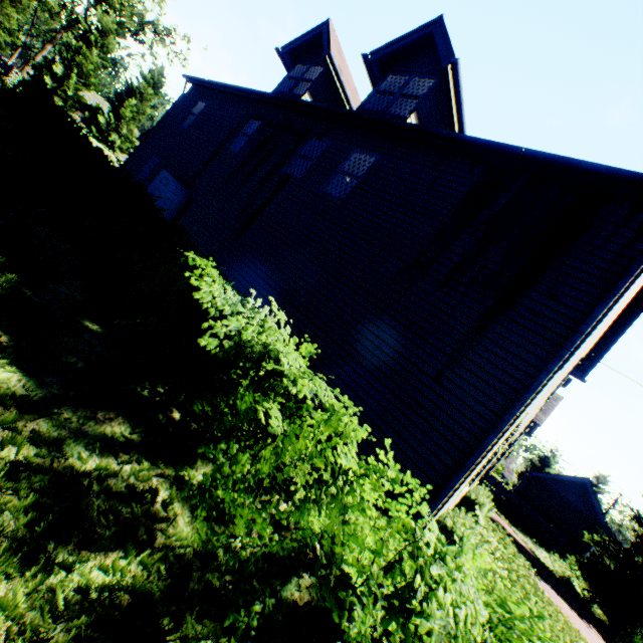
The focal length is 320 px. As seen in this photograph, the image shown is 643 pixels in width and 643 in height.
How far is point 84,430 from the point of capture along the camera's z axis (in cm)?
247

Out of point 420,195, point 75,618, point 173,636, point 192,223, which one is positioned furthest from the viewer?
point 192,223

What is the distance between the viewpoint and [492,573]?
263 inches

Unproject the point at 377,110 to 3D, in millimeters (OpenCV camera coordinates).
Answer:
(1852, -7025, 10680)

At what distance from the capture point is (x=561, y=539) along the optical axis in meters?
22.3

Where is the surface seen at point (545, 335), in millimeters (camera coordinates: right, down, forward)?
(3718, 226, 5348)

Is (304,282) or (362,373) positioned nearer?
(362,373)

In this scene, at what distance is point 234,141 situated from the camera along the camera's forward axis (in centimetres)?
1269

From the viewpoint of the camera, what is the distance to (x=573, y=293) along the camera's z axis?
17.7 feet

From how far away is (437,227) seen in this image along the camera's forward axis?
277 inches

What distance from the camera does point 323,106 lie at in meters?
9.98

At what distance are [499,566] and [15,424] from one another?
30.5ft

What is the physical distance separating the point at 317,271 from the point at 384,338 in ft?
8.45

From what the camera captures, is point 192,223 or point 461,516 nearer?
point 461,516

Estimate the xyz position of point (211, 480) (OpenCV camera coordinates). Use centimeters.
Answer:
(-88, 127, 257)

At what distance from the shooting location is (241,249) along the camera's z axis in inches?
385

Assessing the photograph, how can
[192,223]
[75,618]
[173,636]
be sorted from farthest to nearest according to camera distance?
1. [192,223]
2. [173,636]
3. [75,618]

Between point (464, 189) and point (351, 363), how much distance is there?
15.0 feet

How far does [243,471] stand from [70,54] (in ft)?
153

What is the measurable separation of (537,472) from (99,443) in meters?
32.4

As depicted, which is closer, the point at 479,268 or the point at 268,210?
the point at 479,268

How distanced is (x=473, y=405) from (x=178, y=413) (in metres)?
4.59

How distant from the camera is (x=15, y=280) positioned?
3.25 meters
